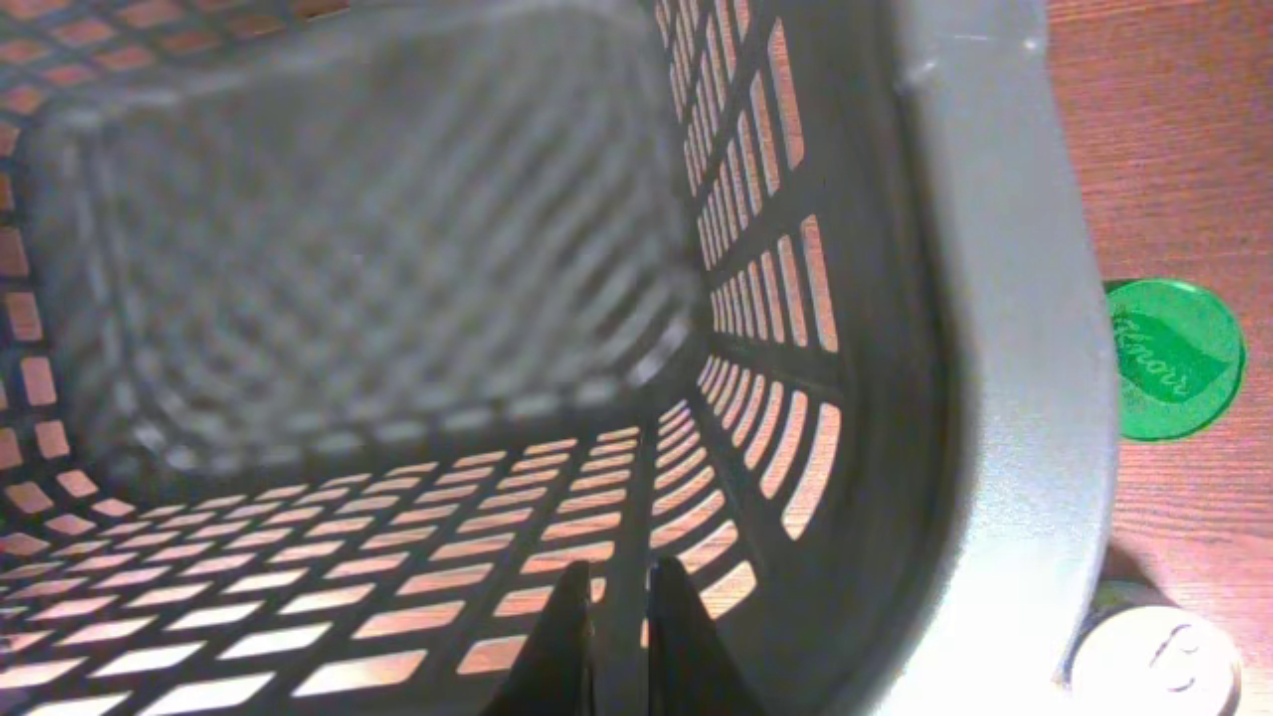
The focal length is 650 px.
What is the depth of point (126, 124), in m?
0.351
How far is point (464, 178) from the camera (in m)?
0.336
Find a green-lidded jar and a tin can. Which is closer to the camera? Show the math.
Green-lidded jar: at (1178, 331), depth ≈ 25.0 cm
Tin can: at (1156, 665), depth ≈ 30.7 cm
Compare the depths: 25.0 < 30.7
Closer: green-lidded jar
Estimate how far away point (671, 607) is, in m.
0.076
